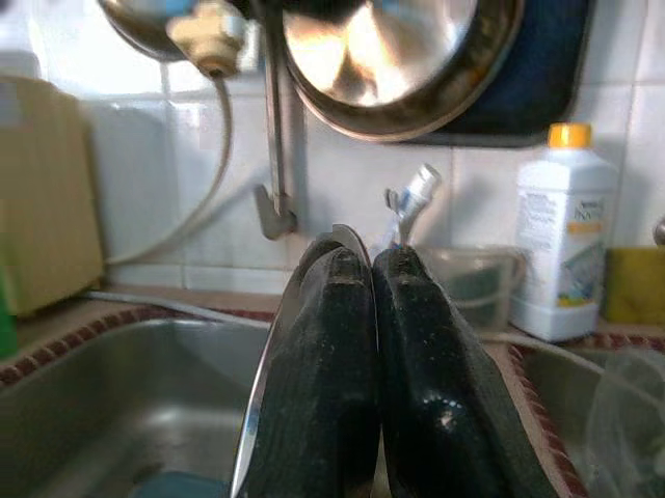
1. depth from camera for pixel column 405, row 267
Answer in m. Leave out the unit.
0.08
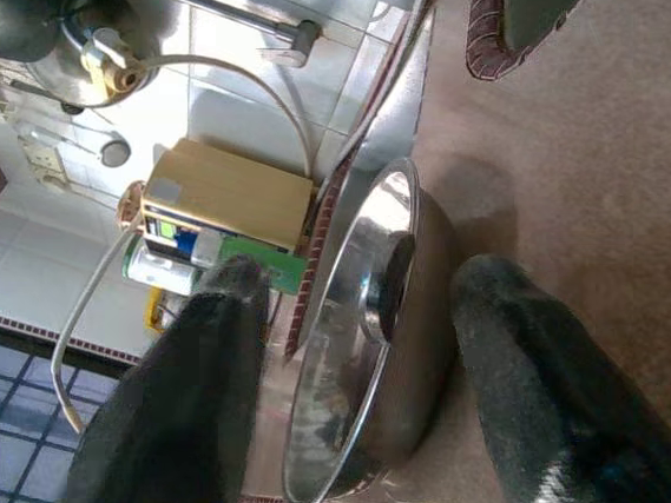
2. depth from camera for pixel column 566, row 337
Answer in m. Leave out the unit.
0.07
